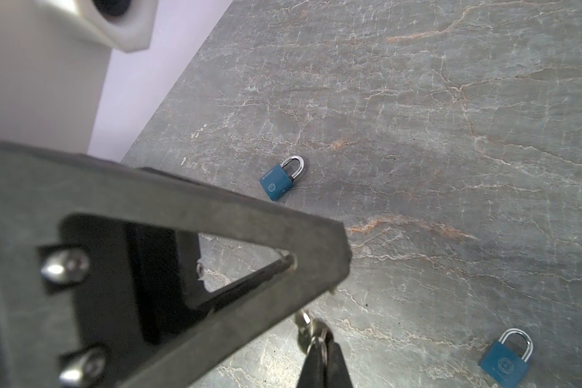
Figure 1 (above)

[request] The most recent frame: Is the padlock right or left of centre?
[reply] Right.
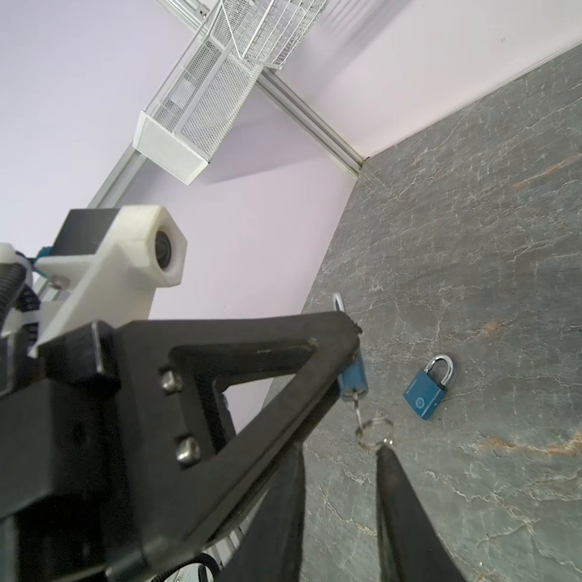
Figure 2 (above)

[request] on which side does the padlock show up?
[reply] Right.
